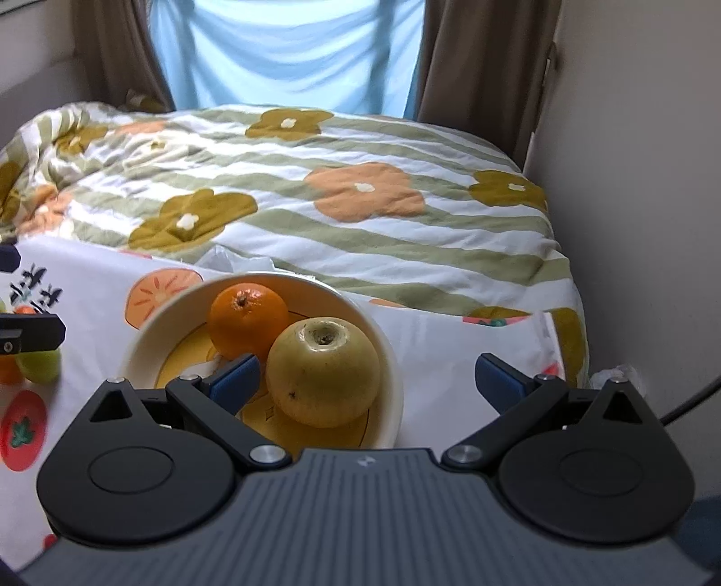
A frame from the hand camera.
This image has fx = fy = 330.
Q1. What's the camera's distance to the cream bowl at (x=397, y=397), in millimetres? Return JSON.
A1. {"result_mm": 203}

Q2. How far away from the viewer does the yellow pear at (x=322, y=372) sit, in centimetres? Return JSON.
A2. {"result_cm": 18}

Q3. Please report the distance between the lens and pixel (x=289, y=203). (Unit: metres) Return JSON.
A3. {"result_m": 0.71}

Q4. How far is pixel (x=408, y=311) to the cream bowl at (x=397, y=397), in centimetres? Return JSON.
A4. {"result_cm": 11}

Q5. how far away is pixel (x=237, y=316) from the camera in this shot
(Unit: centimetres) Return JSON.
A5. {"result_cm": 21}

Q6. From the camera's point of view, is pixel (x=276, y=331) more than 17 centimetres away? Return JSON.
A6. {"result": true}

